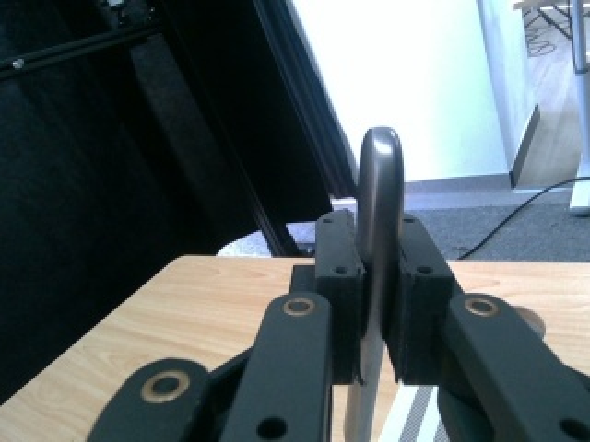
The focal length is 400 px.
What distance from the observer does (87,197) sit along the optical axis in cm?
130.0

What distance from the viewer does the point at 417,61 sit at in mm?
1552

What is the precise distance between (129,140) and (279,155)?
1.672 feet

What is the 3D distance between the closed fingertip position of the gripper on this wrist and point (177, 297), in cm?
51.3

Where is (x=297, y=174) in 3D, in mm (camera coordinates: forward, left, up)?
(1522, -14, 178)

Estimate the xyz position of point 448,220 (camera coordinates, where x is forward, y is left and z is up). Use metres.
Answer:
(1.590, -0.631, 0.004)

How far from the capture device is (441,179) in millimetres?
1741

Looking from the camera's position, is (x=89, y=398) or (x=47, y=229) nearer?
(x=89, y=398)

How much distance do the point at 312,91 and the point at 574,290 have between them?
1717 mm

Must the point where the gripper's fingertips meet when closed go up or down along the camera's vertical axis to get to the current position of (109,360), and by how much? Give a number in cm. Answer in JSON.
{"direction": "down", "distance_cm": 16.4}

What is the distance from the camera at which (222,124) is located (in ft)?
5.005

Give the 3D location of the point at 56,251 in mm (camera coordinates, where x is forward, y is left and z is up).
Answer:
(1235, 695, -89)

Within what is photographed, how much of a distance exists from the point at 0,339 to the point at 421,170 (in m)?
1.614

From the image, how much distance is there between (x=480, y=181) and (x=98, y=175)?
144.1 cm

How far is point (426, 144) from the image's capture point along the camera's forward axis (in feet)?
5.630

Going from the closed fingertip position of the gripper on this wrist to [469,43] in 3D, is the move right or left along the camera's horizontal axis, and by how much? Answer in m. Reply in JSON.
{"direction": "right", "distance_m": 0.617}

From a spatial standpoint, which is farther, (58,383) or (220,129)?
(220,129)

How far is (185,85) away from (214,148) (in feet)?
0.823

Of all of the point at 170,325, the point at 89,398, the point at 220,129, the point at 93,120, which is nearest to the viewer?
the point at 89,398

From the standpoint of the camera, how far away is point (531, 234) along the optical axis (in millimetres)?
1279

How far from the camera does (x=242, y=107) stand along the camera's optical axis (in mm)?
1465

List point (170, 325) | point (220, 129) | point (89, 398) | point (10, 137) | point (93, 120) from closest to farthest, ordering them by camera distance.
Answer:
point (89, 398) < point (170, 325) < point (10, 137) < point (93, 120) < point (220, 129)

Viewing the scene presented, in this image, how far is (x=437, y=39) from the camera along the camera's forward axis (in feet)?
4.792

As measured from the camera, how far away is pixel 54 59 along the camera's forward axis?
46.05 inches

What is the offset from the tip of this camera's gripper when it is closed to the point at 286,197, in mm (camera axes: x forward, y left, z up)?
(1495, 48, 99)

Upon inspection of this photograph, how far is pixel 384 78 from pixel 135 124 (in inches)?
39.20

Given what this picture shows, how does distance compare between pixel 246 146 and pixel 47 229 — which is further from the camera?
pixel 246 146
